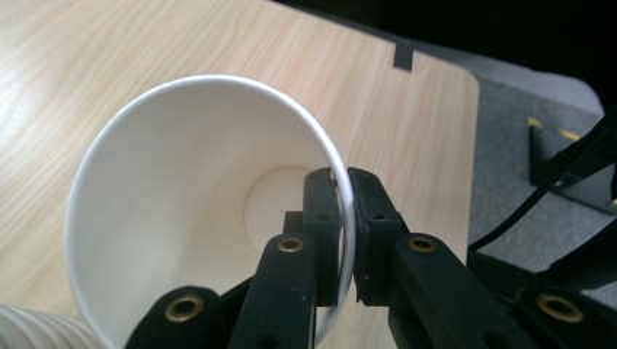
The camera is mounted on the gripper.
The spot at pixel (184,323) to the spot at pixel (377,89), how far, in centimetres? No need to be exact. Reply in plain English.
Measured point to point, the spot at pixel (184,323) and the spot at pixel (377,89) are 30 centimetres apart.

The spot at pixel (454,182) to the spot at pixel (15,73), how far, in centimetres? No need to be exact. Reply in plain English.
Measured point to point, the spot at pixel (454,182) and the spot at pixel (15,73) are 38 centimetres apart.

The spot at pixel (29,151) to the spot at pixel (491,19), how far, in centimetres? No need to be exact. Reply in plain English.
Measured point to point, the spot at pixel (29,151) and the spot at pixel (491,19) are 126 centimetres apart.

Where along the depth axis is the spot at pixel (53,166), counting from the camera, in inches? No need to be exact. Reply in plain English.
In this image, the depth of the spot at pixel (53,166) is roughly 9 inches.

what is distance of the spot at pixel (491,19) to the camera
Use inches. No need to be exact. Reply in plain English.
The estimated depth of the spot at pixel (491,19) from the camera is 41 inches.

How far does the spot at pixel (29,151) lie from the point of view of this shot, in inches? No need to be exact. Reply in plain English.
Seen from the camera, the spot at pixel (29,151) lies at a depth of 9 inches.

